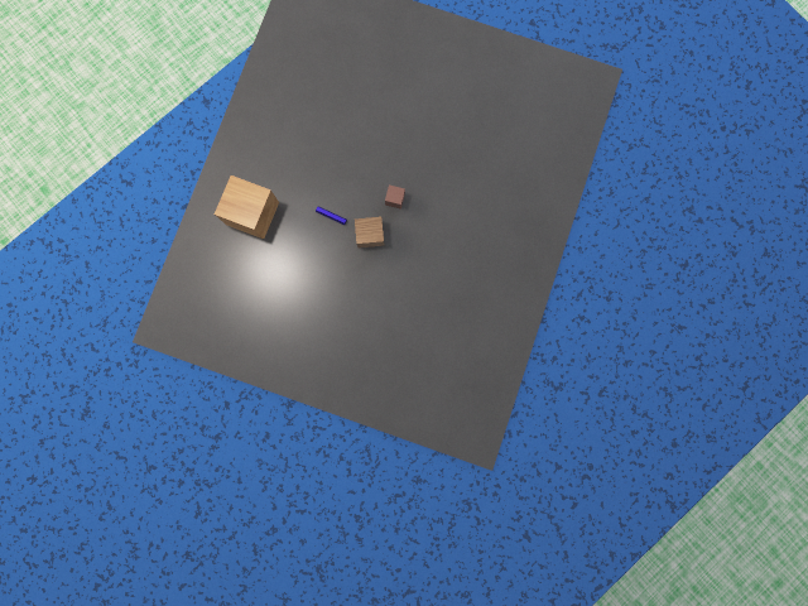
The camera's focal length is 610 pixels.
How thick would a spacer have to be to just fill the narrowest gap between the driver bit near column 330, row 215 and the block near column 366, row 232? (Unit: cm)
1
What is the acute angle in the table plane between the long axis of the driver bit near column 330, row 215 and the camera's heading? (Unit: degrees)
67
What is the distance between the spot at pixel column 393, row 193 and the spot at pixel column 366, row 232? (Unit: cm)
6
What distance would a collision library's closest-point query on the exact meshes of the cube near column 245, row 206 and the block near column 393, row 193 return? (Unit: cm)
13
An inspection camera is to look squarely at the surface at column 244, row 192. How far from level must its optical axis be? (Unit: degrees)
90
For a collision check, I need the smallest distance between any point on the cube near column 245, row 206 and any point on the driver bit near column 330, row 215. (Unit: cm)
5
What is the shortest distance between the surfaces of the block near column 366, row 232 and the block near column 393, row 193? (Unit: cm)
2
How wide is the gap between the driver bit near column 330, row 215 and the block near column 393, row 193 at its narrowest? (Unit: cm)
5
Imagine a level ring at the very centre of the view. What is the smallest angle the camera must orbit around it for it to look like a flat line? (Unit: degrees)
83
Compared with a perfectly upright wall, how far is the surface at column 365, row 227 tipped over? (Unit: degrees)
90
